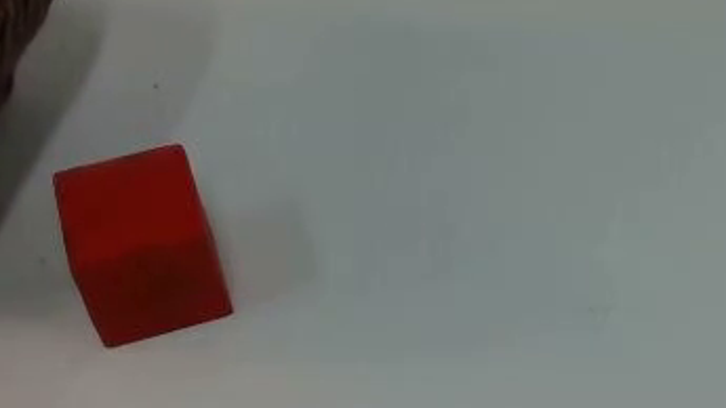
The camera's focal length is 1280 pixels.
| the red cube at [139, 245] camera distance | 455 millimeters. |
| the red cube at [139, 245]_width | 50 millimeters. |
